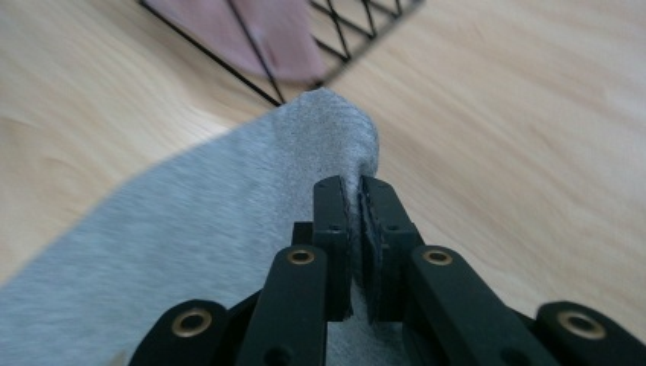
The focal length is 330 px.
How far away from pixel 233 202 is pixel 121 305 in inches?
3.14

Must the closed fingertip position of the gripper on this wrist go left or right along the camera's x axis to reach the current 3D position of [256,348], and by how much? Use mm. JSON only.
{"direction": "left", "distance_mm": 18}

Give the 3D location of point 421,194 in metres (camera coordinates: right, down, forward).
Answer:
(0.060, 0.006, 0.198)

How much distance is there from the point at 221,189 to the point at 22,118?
0.167 metres

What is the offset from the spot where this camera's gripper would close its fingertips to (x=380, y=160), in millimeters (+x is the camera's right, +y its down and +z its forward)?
(28, -23, 96)

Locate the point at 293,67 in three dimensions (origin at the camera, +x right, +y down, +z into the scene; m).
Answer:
(-0.021, -0.085, 0.242)

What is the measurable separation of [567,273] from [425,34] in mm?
189

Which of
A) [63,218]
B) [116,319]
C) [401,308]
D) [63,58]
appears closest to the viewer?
[401,308]

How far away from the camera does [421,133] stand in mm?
216

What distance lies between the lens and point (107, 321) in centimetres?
17.1

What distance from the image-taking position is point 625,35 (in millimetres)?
246

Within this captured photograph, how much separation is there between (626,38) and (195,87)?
32.1cm

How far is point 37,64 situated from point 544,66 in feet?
1.265

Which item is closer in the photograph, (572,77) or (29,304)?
(29,304)

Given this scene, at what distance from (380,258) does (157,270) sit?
0.150 m

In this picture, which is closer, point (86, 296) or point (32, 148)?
point (86, 296)

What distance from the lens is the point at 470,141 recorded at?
0.696ft

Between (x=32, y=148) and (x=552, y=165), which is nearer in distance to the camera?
(x=552, y=165)

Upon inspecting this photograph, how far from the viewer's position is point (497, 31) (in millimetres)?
253

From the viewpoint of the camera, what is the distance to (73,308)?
0.569ft

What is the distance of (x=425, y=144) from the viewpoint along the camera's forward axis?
21.3 centimetres

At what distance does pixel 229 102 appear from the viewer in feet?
0.766

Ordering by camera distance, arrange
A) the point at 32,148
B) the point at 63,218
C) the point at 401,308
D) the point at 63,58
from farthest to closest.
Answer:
the point at 63,58 → the point at 32,148 → the point at 63,218 → the point at 401,308

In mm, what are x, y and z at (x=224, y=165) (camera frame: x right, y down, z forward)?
(-60, -11, 206)

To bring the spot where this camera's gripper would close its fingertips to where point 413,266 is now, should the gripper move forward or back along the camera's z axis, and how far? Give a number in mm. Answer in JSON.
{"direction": "back", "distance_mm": 43}

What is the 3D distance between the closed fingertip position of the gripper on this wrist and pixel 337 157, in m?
0.018

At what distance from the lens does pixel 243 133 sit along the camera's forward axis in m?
0.214
